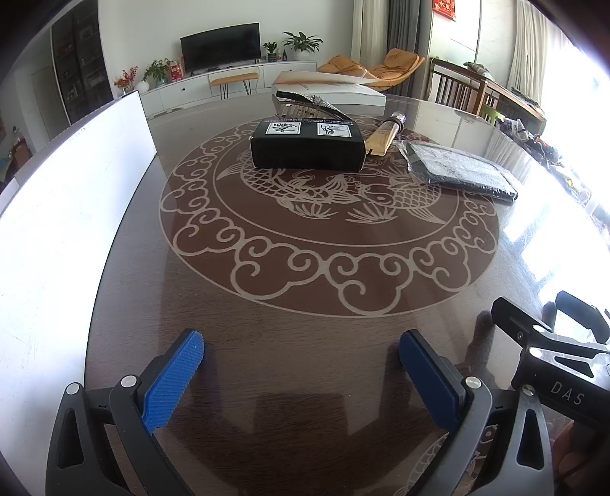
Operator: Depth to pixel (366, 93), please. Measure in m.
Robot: 0.356m
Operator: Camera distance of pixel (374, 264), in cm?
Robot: 14.6cm
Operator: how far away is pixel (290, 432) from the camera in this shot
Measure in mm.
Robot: 90mm
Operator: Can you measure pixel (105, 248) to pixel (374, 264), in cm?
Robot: 21.2cm
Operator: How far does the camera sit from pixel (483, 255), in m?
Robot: 0.150m
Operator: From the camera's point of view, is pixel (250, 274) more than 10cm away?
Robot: Yes
